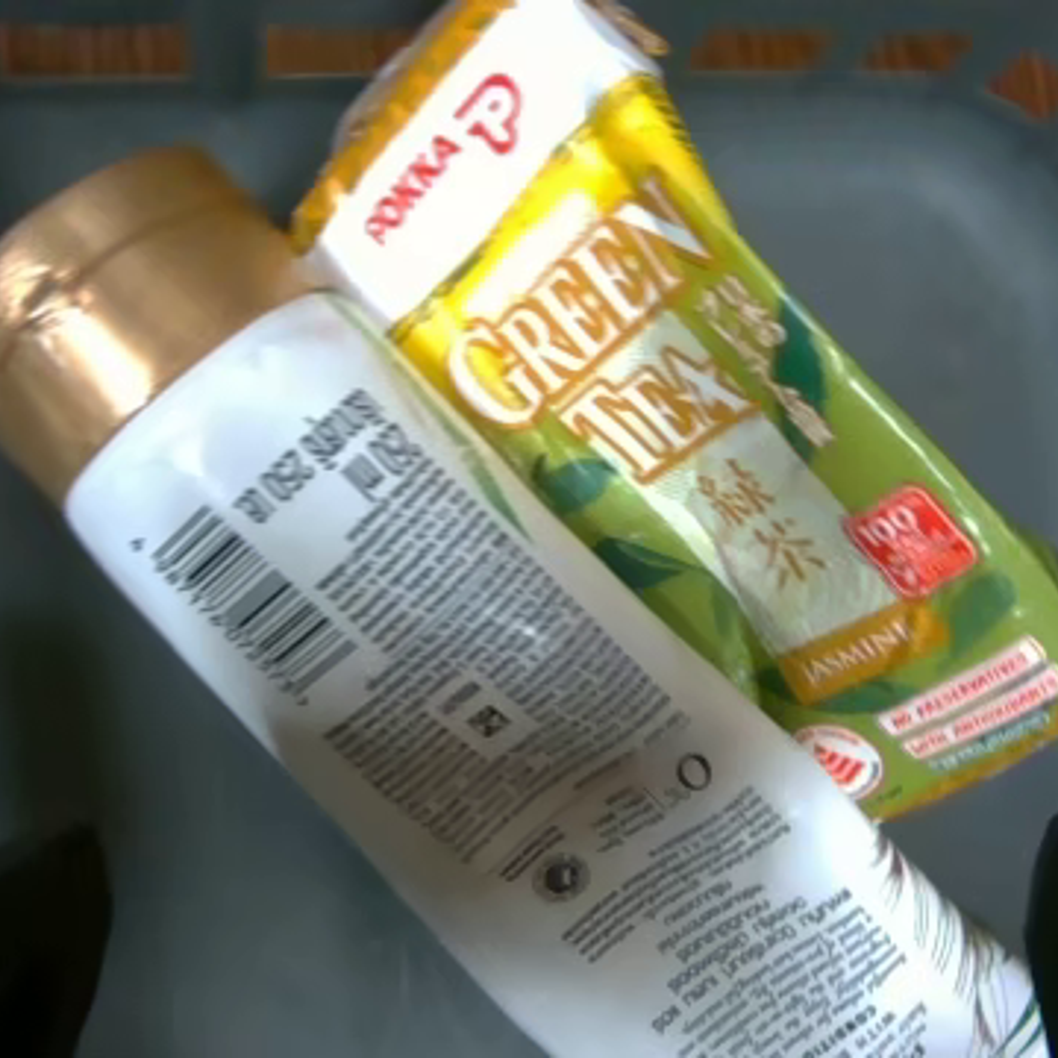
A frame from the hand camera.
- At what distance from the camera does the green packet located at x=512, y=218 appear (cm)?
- Approximately 12.3 cm
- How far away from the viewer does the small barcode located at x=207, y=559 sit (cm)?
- Approximately 11.4 cm
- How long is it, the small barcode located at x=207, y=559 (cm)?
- Approximately 2.5 cm
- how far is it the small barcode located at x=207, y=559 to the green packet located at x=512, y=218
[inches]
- Approximately 2.3 in
